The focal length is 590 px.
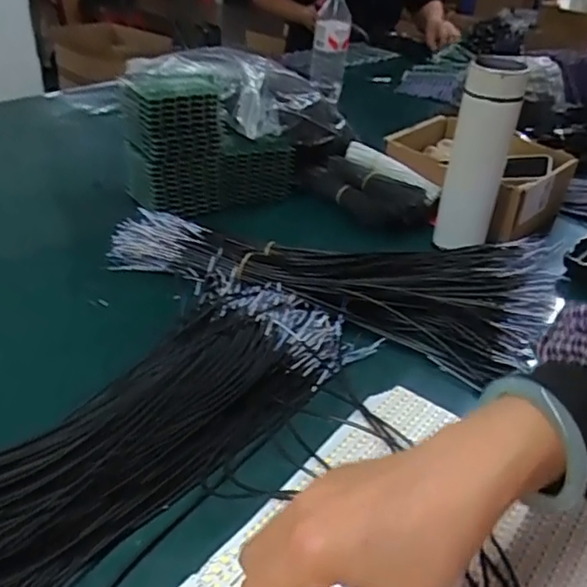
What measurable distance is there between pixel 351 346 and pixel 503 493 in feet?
1.040

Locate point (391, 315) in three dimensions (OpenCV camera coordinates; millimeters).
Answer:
(99, 22, 594)

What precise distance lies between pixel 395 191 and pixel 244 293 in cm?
30.0

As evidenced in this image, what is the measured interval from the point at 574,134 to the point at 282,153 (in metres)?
0.575

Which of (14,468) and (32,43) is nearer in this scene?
(14,468)

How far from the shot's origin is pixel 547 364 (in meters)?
0.328

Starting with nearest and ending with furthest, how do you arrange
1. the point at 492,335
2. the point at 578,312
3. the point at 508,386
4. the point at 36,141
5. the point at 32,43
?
1. the point at 508,386
2. the point at 578,312
3. the point at 492,335
4. the point at 36,141
5. the point at 32,43

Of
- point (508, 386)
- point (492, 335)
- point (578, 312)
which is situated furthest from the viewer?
point (492, 335)

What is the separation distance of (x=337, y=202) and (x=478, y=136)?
230 mm

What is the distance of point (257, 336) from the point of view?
1.757 ft

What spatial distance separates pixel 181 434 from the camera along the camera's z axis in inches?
17.03

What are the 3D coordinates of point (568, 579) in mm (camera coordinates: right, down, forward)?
(164, 170, 349)

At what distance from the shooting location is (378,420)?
0.443 meters

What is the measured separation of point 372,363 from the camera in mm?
548

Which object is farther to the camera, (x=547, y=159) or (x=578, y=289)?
(x=547, y=159)

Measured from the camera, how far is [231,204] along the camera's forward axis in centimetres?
81.9

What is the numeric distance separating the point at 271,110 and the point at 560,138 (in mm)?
572

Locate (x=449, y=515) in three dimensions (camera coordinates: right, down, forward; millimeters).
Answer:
(68, 97, 256)

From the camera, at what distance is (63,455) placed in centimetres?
38.2

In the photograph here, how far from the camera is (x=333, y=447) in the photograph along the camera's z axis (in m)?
0.426

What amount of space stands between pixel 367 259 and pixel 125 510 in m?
0.337

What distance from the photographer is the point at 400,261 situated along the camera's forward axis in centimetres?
60.9

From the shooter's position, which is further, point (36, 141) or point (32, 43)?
point (32, 43)
